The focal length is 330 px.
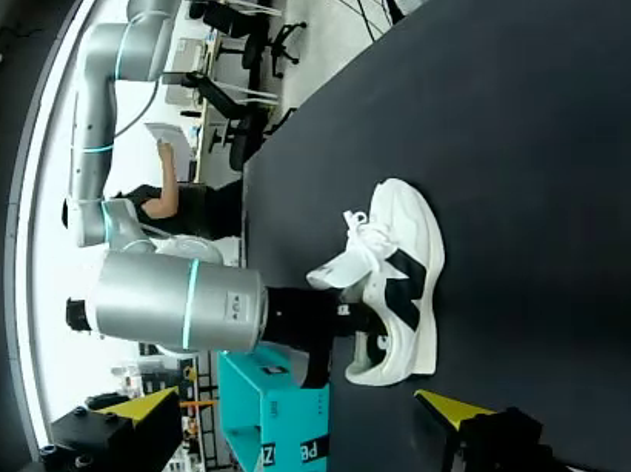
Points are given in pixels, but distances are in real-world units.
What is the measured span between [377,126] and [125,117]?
3533 mm

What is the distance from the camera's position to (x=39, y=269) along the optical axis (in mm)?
2477

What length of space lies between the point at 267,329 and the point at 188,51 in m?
4.30

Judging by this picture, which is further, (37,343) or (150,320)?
(37,343)

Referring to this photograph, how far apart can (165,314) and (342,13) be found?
107.28 inches

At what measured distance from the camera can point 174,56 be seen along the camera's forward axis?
3.40m

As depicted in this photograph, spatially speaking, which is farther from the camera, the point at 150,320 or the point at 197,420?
the point at 197,420

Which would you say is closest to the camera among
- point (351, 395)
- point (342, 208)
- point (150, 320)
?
point (150, 320)

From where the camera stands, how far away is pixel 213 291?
1.000 feet

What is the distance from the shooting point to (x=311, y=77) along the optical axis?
2.58m

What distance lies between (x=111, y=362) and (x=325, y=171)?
10.751ft

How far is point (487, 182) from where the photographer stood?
1.197 feet

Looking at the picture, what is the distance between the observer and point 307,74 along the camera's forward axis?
2.67m

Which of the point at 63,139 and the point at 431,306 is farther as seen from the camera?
the point at 63,139

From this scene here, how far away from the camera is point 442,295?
415 mm

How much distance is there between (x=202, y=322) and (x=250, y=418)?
81.2cm

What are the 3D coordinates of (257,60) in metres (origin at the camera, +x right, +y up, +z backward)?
(-0.523, 1.708, -2.780)

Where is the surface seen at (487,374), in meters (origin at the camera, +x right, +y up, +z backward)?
(0.214, -0.162, -0.333)

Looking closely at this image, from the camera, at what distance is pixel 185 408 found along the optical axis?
102.35 inches

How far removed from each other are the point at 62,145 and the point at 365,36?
3.21 metres

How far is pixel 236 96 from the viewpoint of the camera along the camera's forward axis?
3.45 meters

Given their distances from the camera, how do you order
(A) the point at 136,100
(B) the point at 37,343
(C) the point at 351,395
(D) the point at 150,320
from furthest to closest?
1. (A) the point at 136,100
2. (B) the point at 37,343
3. (C) the point at 351,395
4. (D) the point at 150,320

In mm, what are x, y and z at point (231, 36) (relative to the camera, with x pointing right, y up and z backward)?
(-770, 1980, -2667)
